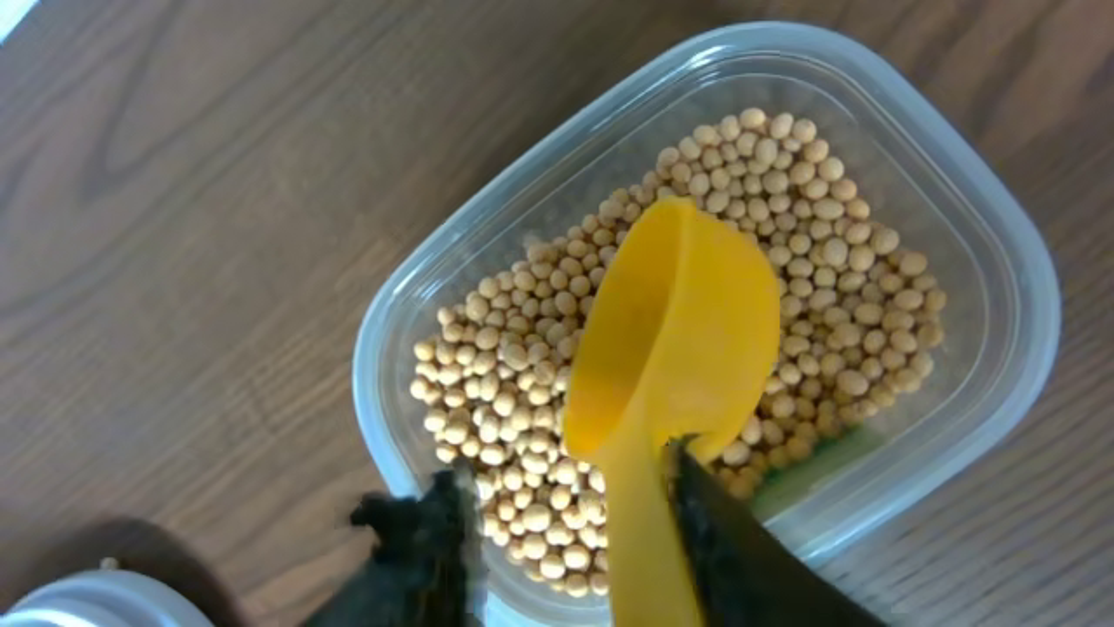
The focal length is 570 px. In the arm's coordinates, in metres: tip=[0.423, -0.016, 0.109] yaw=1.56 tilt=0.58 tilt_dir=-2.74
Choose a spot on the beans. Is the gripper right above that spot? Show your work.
Beans: pixel (505, 364)
Going straight down, the gripper lands at: (608, 461)
Offset right in the image: about -0.032 m
Offset up in the image: about 0.027 m
Image right, in the arm's axes = (cos(yaw), sin(yaw)) = (cos(1.56), sin(1.56)) = (0.011, 1.000)
Image up, in the arm's axes = (-sin(yaw), cos(yaw)) = (-1.000, 0.011)
Move = offset right * image right + offset up * image up = -0.032 * (0.011, 1.000) + 0.027 * (-1.000, 0.011) = (-0.027, -0.032) m
New position = tip + move = (0.423, -0.016) + (-0.027, -0.032) = (0.396, -0.048) m
Length of the move = sqrt((-0.027)^2 + (-0.032)^2) = 0.042 m
Lined up (within 0.02 m)? 0.042 >= 0.02, so no
